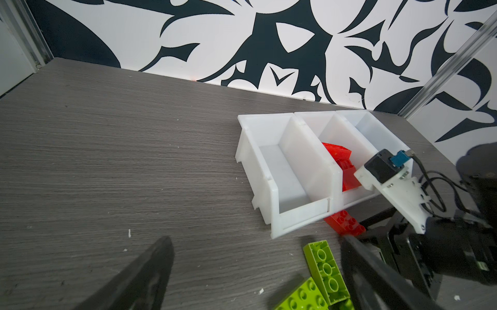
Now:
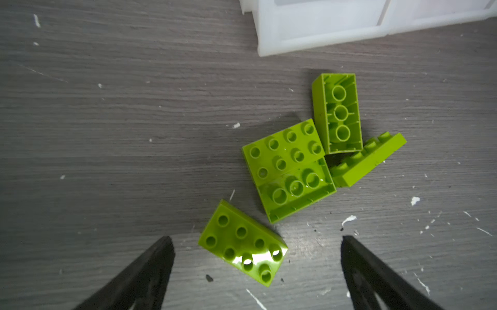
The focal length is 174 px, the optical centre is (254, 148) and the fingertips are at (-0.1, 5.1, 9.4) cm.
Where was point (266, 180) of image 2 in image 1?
out of view
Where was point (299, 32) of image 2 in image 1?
[291, 223]
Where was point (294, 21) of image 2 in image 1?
[288, 219]
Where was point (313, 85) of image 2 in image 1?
[304, 249]
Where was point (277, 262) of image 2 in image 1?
out of view
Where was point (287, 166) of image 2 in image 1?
out of view
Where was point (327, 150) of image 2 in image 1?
[328, 302]
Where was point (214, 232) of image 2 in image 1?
out of view
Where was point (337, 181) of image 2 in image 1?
out of view
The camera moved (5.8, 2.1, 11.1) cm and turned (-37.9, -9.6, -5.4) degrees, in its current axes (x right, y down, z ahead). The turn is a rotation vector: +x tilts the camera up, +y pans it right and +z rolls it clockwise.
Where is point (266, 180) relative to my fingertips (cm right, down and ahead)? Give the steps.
In image 1: out of view, so can't triangulate
Estimated depth ≈ 13.7 cm
Right of the camera = (x − centre x) × depth / focal length = (266 − 254) × 13.7 / 174 = 0.9 cm
Down from the camera = (y − centre y) × depth / focal length = (180 − 148) × 13.7 / 174 = 2.5 cm
From the fingertips = (right, down, depth) − fingertips = (0.9, 2.5, 13.7) − (-0.1, 5.1, 9.4) = (1.0, -2.6, 4.3) cm
Between the fingers? no
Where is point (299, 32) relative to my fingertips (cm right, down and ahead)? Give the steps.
In image 1: (291, 223)
Lens distortion: small, but non-square pixels can throw off triangulation
Estimated depth ≈ 13.2 cm
Right of the camera ≈ 3.4 cm
Down from the camera ≈ -8.2 cm
From the fingertips = (right, down, depth) − fingertips = (3.4, -8.2, 13.2) − (-0.1, 5.1, 9.4) = (3.5, -13.3, 3.8) cm
Between the fingers? no
